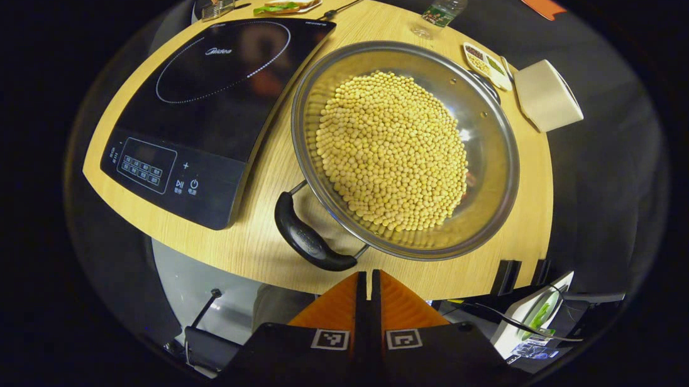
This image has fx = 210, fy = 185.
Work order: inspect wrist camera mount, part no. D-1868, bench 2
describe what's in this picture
A wrist or gripper camera looks down on a light wood table with a black Midea cooktop beside a metal pan of pale yellow beans, with orange gripper fingers at the bottom edge.
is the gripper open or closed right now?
The gripper looks closed, or very nearly so.
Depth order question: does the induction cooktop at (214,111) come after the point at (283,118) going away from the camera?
no
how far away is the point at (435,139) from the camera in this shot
17.5 cm
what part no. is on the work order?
The part number is D-1868.
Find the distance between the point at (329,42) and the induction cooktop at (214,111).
15.7 cm
